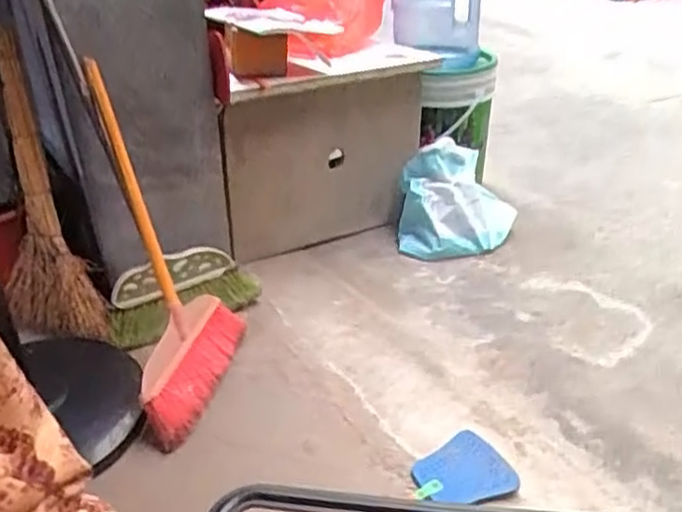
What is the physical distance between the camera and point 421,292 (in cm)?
175.1

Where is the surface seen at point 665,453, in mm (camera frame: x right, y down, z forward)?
(526, 320, 1114)

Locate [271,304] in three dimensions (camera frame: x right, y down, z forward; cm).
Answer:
(-16.0, 11.1, 158.2)

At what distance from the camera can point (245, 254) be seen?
2222 mm

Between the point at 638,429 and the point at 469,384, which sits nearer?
the point at 638,429

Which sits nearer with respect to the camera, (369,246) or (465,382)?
(465,382)

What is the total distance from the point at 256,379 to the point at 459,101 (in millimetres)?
1058

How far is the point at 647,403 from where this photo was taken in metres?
1.22

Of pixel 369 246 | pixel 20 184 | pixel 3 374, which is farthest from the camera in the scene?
pixel 369 246

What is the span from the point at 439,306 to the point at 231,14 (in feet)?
2.74

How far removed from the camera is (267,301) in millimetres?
1590

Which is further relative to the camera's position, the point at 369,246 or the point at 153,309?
the point at 369,246

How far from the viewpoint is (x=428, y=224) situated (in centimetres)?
192.6

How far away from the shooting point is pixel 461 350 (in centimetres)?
144.7

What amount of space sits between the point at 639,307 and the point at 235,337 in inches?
33.84

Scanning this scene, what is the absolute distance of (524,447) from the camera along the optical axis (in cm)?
117.6

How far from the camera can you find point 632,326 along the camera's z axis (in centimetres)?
143.8

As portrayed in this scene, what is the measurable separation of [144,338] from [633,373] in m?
0.96

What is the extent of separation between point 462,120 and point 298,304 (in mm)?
705

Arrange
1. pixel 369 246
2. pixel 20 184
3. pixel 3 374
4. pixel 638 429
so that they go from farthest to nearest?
pixel 369 246 → pixel 20 184 → pixel 638 429 → pixel 3 374

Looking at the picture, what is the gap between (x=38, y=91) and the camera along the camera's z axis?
1347 mm

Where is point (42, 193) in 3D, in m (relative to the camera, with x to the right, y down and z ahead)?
(-0.575, -0.120, 1.326)

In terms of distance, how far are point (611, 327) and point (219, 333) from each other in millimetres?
823
